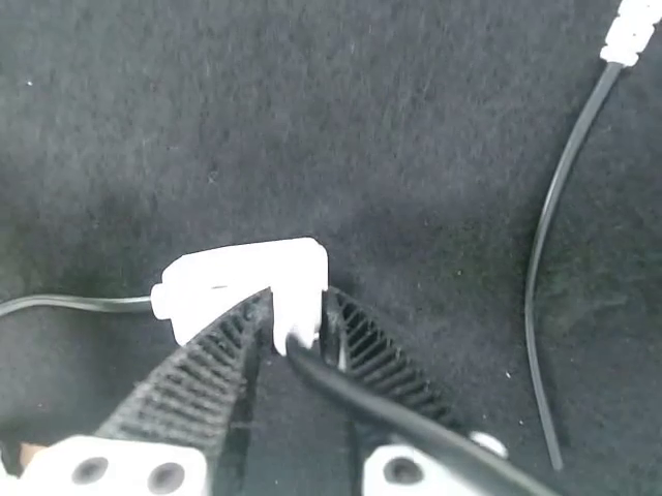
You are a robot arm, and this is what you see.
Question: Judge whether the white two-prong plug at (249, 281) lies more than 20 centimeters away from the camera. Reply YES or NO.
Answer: NO

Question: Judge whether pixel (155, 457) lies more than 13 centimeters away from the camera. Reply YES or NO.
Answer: NO

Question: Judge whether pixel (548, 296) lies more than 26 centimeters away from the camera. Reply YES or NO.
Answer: NO

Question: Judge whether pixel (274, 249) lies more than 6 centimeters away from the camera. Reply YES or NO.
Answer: YES

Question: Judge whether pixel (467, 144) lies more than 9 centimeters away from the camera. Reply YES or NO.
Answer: YES

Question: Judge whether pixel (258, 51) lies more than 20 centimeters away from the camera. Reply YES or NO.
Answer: NO

